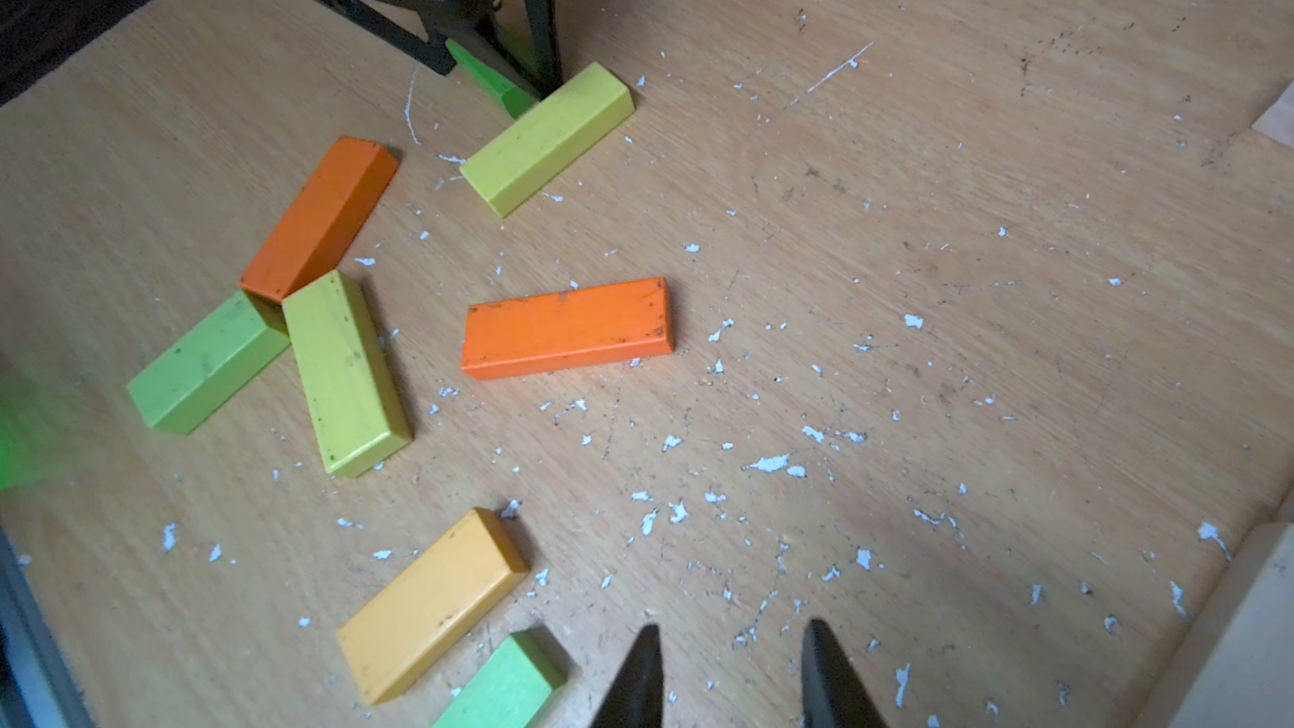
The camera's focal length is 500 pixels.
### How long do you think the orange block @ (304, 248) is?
88 mm

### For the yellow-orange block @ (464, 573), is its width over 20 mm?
yep

